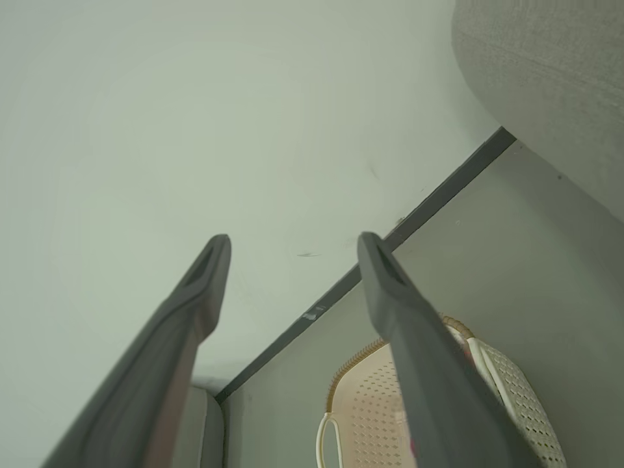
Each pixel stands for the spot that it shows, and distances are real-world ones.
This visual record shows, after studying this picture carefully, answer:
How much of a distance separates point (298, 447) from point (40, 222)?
792mm

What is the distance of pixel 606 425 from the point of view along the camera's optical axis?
37.2cm

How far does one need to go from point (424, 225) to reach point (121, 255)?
68.7 cm

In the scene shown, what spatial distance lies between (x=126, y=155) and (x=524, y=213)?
0.68 metres

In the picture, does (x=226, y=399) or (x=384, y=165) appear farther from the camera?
(x=226, y=399)

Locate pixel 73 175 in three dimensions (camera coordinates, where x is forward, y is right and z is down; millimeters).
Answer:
(553, -445, -111)

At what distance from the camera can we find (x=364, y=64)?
1.582 ft

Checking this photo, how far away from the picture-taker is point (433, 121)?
56.2 cm

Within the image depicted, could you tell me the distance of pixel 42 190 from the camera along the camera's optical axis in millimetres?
561

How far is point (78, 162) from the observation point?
21.14 inches

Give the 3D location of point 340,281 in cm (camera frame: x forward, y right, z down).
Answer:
(83.7, 7.3, 12.1)

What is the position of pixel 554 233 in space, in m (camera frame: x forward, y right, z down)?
(0.498, 0.352, -0.001)

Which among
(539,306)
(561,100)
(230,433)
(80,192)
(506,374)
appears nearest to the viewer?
(561,100)

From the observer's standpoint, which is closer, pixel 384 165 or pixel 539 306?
pixel 539 306

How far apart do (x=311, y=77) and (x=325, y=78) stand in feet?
0.07

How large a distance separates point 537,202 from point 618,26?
42.0 cm

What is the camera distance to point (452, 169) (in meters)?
0.64

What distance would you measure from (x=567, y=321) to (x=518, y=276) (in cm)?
9.2

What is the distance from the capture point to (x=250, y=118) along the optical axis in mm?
519

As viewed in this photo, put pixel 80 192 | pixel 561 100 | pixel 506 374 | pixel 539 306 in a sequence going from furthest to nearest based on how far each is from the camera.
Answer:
pixel 80 192
pixel 539 306
pixel 506 374
pixel 561 100

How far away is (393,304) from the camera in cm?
8.1

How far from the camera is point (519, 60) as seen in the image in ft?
0.80

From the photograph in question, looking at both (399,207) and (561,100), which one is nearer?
(561,100)
